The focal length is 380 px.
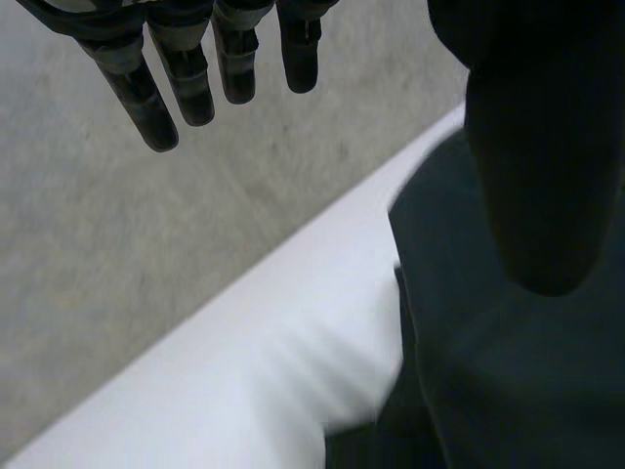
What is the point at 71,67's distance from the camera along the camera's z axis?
1.737 feet

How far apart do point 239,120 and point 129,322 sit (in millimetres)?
376

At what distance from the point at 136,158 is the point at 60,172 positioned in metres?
0.103

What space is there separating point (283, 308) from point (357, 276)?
0.108 meters

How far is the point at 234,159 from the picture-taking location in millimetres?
649

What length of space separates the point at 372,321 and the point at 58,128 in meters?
0.503

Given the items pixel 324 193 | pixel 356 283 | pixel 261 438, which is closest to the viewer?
pixel 261 438

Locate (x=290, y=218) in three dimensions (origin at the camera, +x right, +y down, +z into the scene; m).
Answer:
(-0.042, -0.036, 0.710)

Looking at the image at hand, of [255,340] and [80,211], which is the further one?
[80,211]

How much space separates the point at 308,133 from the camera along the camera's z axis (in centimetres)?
70.1

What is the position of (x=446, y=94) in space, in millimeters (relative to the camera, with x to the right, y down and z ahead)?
(290, -312, 829)

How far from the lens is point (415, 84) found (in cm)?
78.9

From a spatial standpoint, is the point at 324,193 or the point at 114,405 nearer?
the point at 114,405

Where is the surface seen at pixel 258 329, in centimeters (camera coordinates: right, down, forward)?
(-7.0, 11.7, 48.8)

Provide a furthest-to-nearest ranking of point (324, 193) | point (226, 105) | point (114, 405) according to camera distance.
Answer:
point (324, 193) > point (226, 105) > point (114, 405)

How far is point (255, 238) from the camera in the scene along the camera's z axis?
2.249 feet

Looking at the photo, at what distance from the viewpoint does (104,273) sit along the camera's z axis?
0.586 m

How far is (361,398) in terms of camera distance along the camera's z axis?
0.310 m

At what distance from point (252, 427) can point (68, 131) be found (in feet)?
1.562

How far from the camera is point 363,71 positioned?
73.2 cm

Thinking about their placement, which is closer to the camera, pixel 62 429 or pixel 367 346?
pixel 367 346

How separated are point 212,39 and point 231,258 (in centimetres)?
35.7

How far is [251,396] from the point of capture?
386 millimetres
